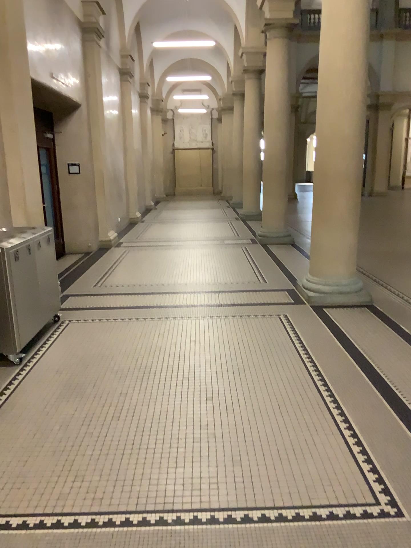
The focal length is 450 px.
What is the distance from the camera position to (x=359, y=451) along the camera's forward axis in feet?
8.26

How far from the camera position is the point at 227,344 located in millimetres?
4086

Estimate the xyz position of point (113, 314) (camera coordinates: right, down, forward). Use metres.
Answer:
(-0.99, 0.51, 4.91)

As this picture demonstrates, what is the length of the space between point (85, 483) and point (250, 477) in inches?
33.4

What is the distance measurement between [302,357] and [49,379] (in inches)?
79.1

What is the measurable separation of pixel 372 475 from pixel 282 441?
1.69 feet

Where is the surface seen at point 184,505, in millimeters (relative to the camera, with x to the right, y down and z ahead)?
(-98, 1130, 2164)

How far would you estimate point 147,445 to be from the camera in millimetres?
2641

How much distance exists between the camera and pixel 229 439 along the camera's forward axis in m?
2.68

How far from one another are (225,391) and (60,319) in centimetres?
230

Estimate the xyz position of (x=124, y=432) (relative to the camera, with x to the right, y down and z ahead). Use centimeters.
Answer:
(-49, 100, 276)

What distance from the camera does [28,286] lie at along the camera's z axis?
155 inches

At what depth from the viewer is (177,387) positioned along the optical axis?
10.9 ft

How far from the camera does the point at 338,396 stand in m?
3.12

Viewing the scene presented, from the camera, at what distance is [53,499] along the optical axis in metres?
2.23

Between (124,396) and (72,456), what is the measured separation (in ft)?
2.26

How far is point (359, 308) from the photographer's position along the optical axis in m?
4.93
